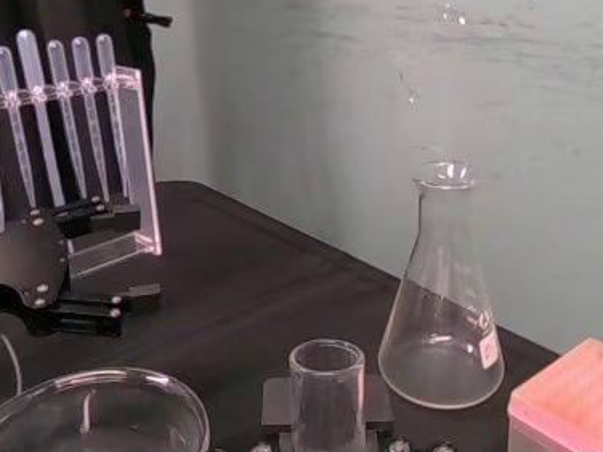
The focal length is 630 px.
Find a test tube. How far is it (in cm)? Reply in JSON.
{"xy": [329, 428], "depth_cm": 14.5}
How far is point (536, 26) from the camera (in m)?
0.710
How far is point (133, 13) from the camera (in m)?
1.201
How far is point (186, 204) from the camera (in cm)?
78.9
